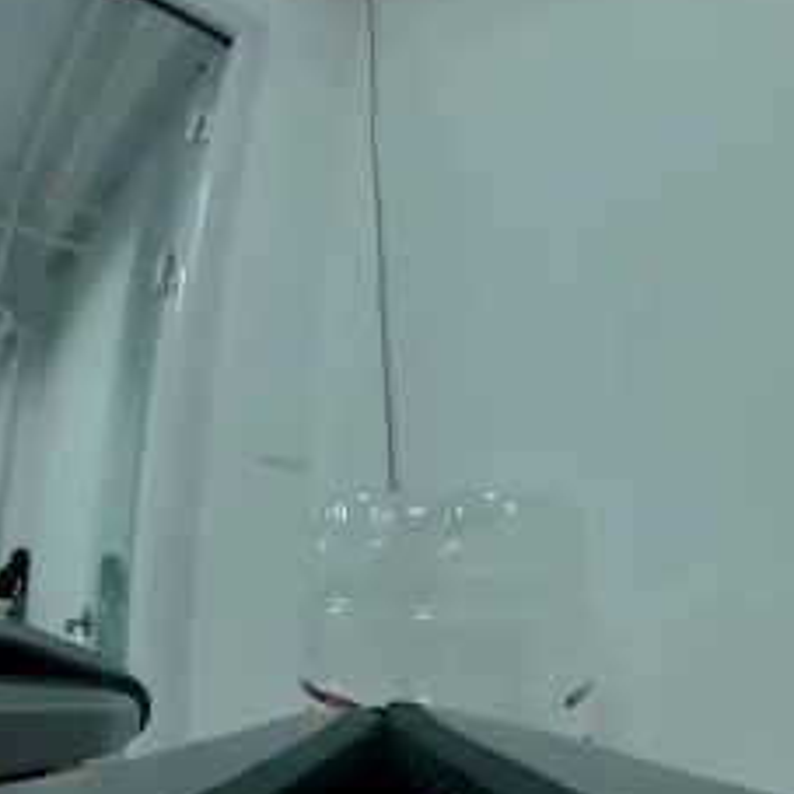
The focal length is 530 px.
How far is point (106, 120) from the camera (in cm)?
244.8
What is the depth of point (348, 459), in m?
0.92
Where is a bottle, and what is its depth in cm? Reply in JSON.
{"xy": [445, 599], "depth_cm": 34.5}
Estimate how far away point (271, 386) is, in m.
0.94
